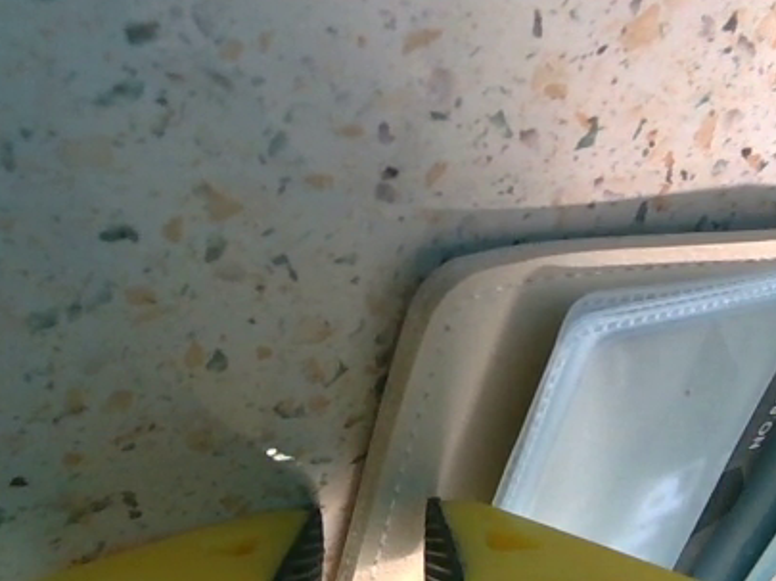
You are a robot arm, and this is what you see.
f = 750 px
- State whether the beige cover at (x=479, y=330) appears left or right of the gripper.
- Right!
